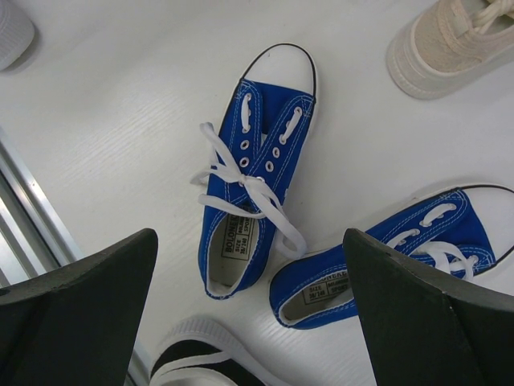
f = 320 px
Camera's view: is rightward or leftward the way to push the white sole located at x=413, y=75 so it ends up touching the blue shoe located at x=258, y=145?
Leftward.
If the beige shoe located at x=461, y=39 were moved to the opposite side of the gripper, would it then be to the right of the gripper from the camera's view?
No.
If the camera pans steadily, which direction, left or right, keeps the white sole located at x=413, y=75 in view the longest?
Right.
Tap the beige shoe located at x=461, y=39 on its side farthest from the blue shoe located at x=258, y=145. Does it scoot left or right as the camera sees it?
Left.
